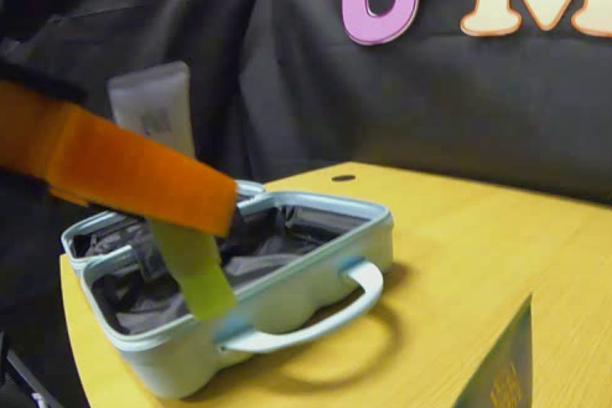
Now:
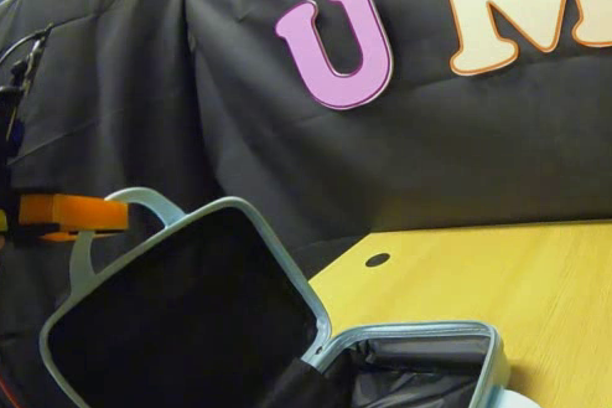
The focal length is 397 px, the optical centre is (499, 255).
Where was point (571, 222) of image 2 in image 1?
[521, 187]
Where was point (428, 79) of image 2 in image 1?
[440, 33]
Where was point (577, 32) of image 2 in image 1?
[576, 19]
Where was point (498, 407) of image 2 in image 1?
[351, 271]
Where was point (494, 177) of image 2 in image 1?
[466, 131]
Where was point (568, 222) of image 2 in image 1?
[518, 187]
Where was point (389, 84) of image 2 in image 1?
[407, 30]
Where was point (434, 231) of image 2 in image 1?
[401, 169]
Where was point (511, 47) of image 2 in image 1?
[515, 19]
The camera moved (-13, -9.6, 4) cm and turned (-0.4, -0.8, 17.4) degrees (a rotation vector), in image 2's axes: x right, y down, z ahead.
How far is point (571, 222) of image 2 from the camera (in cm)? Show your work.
Match in image 1: (521, 187)
Lens distortion: too large to triangulate
Depth ≈ 73.6 cm
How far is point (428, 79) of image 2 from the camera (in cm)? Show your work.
Match in image 1: (440, 33)
Lens distortion: too large to triangulate
Depth ≈ 65.0 cm
